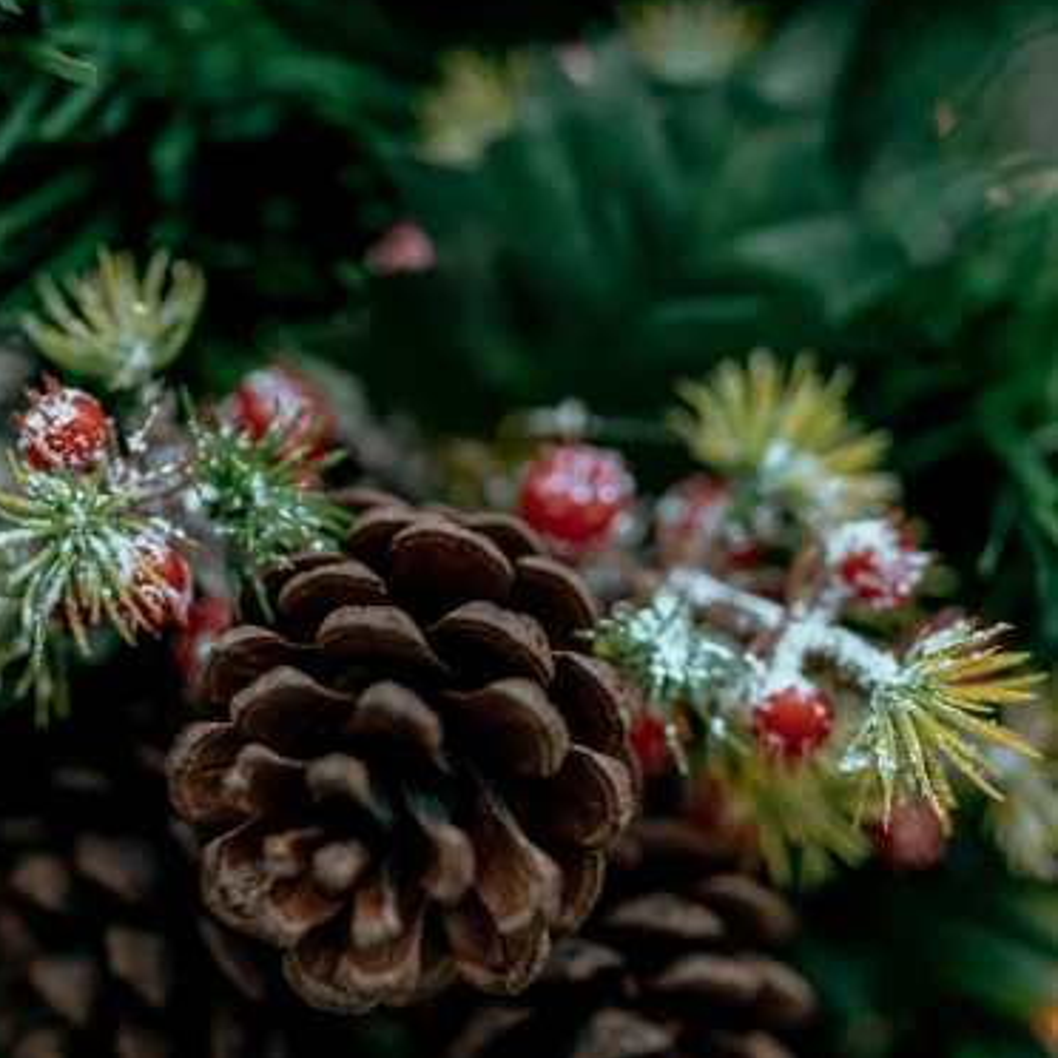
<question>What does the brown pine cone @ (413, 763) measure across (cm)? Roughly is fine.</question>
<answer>About 4 cm</answer>
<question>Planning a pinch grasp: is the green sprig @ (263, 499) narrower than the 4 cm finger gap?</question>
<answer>Yes</answer>
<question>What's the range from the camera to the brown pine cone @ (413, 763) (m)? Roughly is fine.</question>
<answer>About 0.21 m</answer>
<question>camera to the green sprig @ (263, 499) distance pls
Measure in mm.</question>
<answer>About 211 mm</answer>
